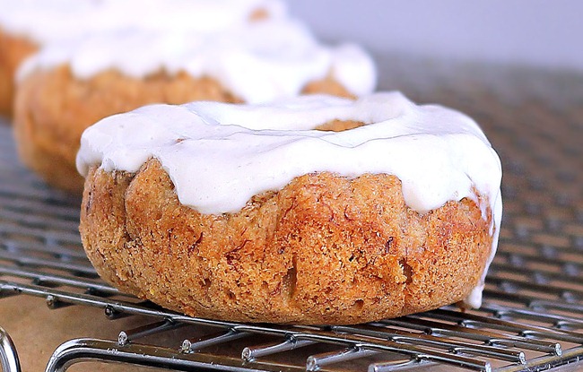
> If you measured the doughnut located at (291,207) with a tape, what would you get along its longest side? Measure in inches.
about 3.2 in
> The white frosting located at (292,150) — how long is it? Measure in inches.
about 3.2 in
